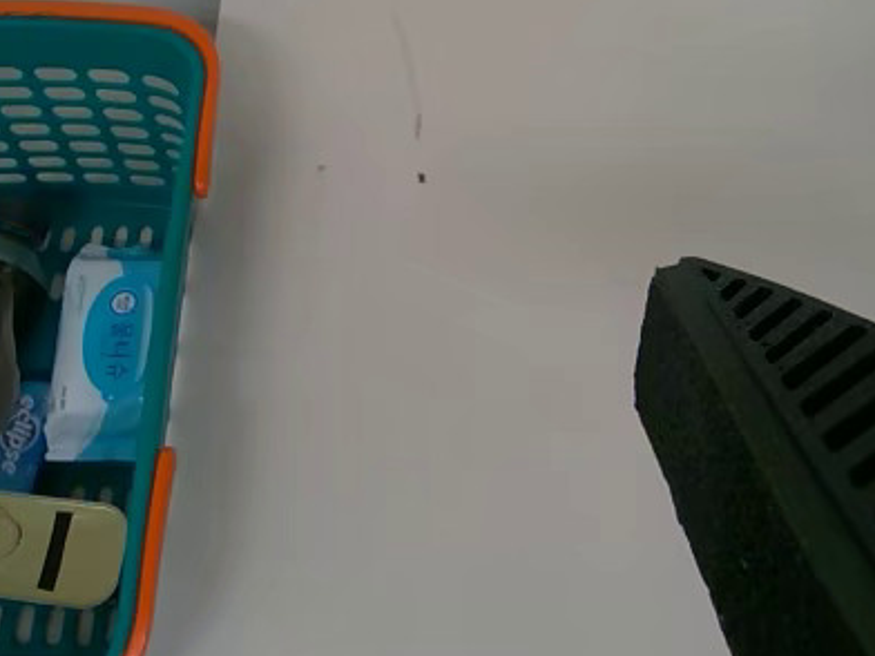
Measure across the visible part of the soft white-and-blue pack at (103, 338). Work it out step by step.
Physical span: about 13.8 cm
Endpoints: (88, 460), (115, 248)
Span in pixels = sqrt((115 - 88)^2 + (460 - 248)^2) = 214 px
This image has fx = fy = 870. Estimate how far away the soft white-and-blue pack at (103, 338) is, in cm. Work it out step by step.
Depth = focal length * physical span / span in pixels = 870 * 13.8 / 214 = 56.1 cm
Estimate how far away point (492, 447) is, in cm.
43.6
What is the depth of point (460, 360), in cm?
45.6
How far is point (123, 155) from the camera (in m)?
0.594
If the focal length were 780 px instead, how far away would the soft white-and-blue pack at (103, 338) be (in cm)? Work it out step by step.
Depth = focal length * physical span / span in pixels = 780 * 13.8 / 214 = 50.3 cm
